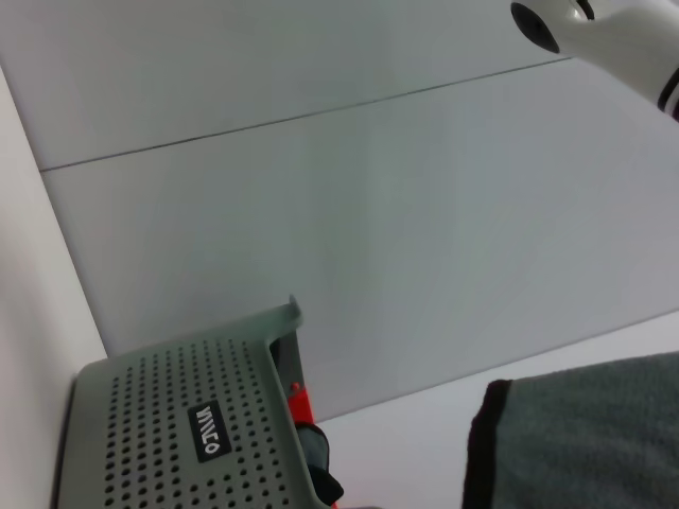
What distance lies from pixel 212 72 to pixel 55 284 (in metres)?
0.236

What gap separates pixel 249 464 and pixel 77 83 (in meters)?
0.379

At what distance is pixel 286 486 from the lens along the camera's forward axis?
38.0 cm

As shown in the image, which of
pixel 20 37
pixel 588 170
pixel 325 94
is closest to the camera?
pixel 20 37

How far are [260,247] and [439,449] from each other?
30.6 cm

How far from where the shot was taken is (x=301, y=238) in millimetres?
689

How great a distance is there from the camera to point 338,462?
735 mm

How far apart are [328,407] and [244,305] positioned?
0.180m

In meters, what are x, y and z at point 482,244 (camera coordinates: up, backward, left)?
(0.014, -0.750, -0.158)

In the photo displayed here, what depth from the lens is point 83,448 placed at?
43.1 cm

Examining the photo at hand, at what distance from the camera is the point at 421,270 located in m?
0.744

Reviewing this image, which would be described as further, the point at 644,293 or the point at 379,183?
the point at 644,293

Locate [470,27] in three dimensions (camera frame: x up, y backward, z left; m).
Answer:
(0.229, -0.647, -0.124)

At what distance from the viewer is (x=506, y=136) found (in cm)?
70.4

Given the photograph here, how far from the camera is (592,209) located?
0.768 m

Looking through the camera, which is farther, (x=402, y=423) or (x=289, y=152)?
(x=402, y=423)

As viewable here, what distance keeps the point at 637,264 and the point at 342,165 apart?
1.349 feet

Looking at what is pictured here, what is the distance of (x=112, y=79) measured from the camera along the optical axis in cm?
58.2

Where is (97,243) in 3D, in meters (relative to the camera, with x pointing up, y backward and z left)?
(0.012, -0.634, 0.245)

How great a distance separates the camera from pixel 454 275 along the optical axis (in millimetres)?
757

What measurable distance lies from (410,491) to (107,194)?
435 millimetres

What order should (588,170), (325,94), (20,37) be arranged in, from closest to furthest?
(20,37), (325,94), (588,170)

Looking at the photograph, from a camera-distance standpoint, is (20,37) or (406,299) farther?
(406,299)
